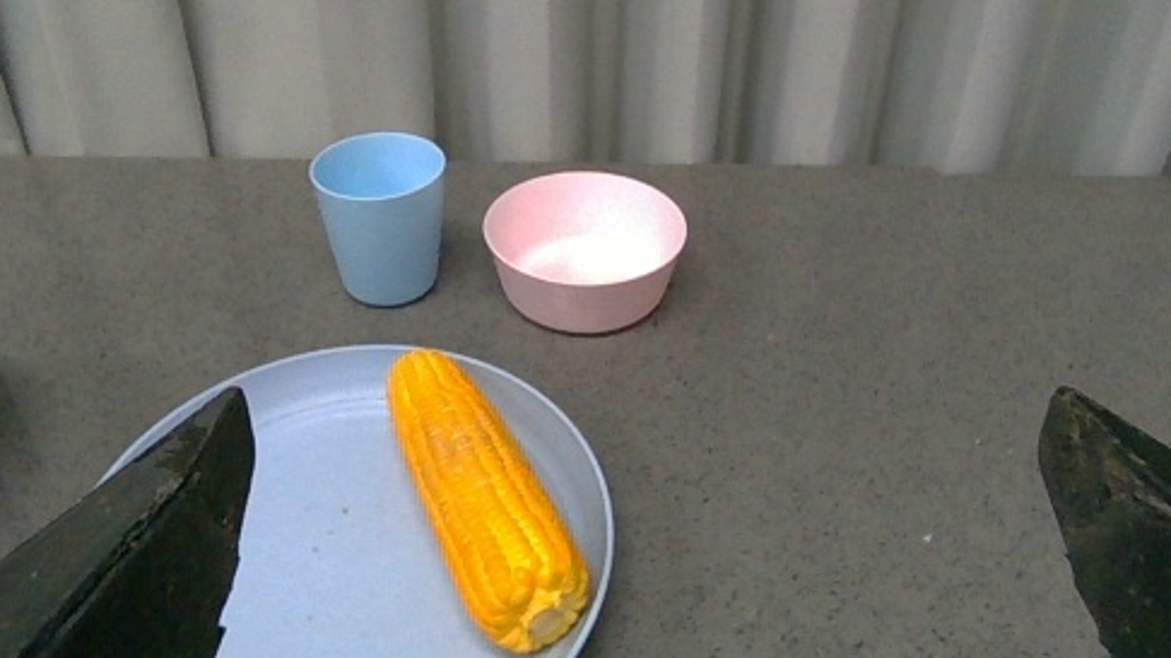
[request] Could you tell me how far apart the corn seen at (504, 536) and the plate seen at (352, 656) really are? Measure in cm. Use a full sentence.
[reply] Taking depth into account, the corn seen at (504, 536) and the plate seen at (352, 656) are 7.9cm apart.
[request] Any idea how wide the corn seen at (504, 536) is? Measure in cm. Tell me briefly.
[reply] Measured across, the corn seen at (504, 536) comes to 4.6cm.
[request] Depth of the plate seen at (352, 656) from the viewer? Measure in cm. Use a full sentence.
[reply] The distance between the lens and the plate seen at (352, 656) is 37.3cm.
